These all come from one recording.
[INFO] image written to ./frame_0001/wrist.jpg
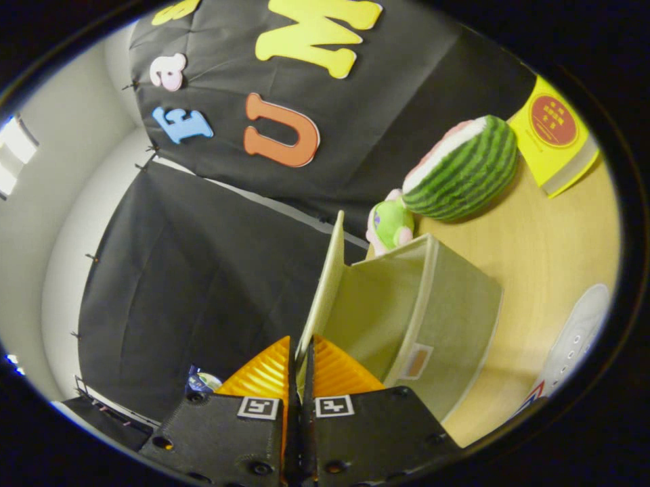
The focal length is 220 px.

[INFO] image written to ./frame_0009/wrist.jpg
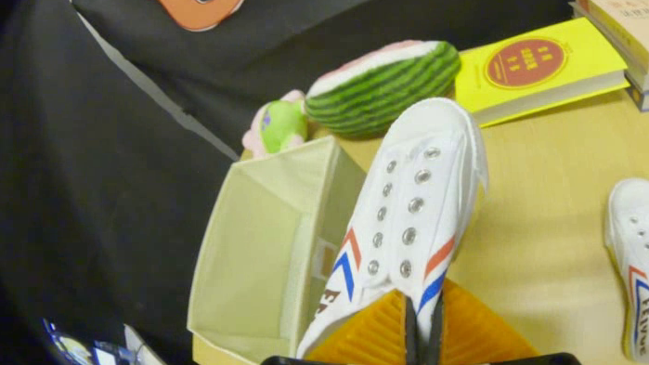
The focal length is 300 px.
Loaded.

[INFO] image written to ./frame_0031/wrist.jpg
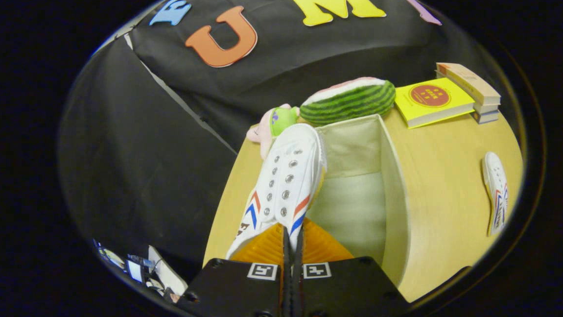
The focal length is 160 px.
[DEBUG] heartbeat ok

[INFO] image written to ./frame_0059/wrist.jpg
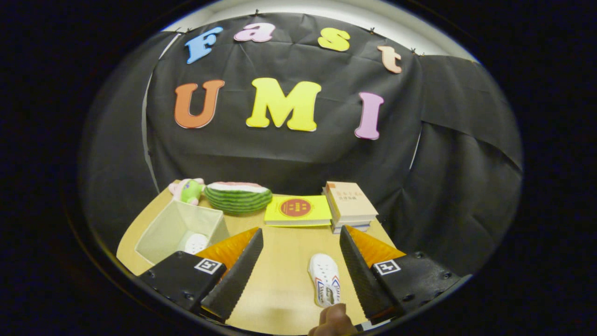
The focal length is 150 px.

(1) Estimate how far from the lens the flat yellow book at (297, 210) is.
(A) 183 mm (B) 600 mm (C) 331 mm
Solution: (B)
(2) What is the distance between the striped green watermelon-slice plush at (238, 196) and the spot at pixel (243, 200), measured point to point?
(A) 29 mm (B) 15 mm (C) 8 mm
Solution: (A)
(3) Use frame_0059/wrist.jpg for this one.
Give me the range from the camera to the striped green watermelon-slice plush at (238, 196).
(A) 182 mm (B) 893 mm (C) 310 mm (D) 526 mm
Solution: (D)
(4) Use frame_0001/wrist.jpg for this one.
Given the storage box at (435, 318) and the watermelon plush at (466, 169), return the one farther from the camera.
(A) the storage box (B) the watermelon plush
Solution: (B)
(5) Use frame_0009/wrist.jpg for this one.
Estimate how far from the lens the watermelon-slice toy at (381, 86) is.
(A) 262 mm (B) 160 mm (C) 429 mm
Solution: (C)
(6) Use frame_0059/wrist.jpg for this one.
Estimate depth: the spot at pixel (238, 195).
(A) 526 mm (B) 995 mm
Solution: (A)
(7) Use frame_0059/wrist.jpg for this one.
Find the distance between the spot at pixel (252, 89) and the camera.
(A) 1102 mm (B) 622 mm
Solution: (B)
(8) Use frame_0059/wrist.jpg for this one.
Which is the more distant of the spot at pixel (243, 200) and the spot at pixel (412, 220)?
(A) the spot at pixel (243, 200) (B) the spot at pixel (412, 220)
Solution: (B)
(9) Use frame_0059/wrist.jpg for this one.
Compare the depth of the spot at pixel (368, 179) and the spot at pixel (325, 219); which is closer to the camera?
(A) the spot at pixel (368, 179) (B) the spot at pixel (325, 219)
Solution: (B)
